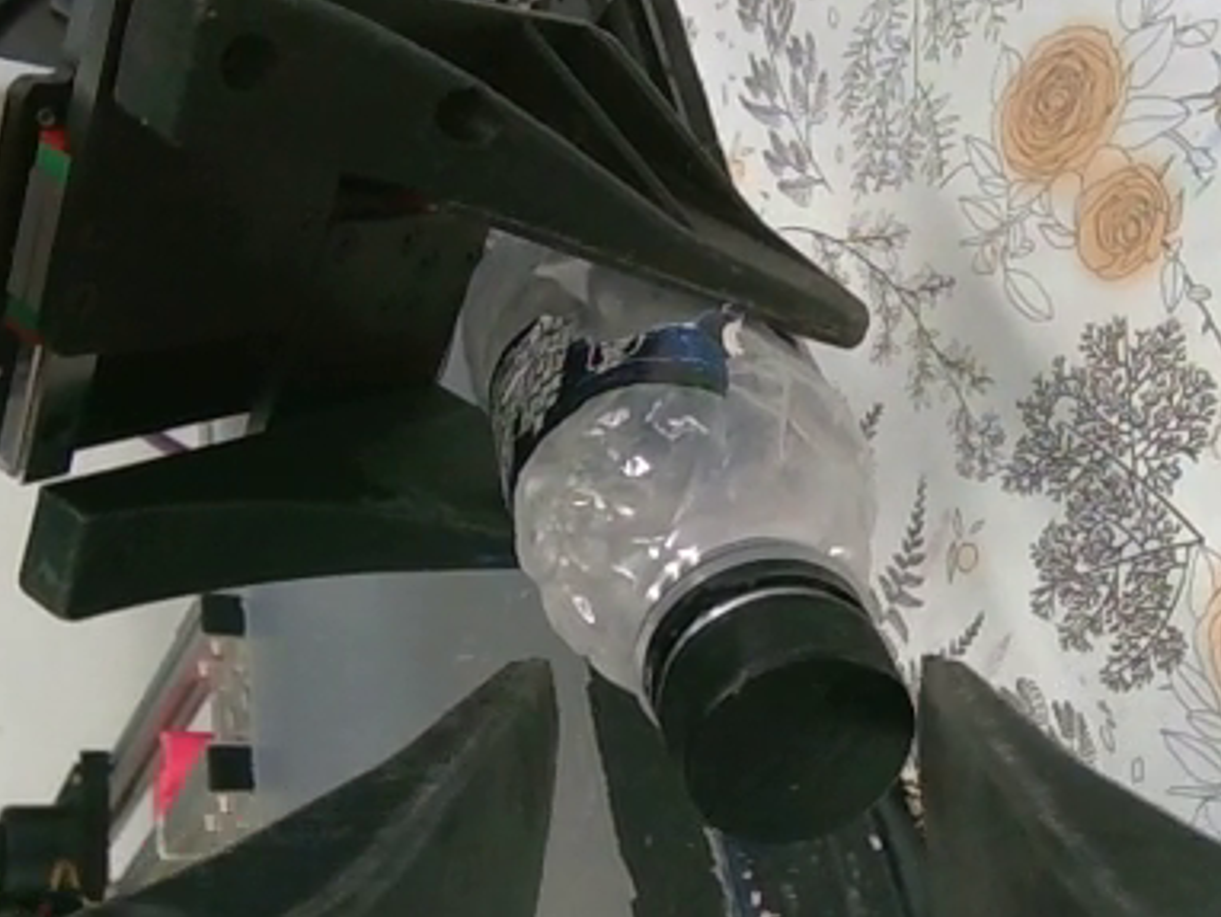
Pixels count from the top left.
Input: I'd like to know the width of the bottle.
Options: 5 cm | 4 cm | 8 cm | 2 cm
Output: 5 cm
Input: I'd like to know the width of the black cap. No need to be exact.
Output: 3 cm
Input: Estimate the real-world distance between the bottle @ (679, 452) and the black cap @ (781, 698).
Options: 23 cm | 4 cm | 7 cm | 13 cm
Output: 4 cm
Input: please estimate depth for the black cap
Options: 14 cm | 7 cm
Output: 14 cm
Input: From this vantage point, how far off is the bottle?
Options: 28 cm | 17 cm
Output: 17 cm
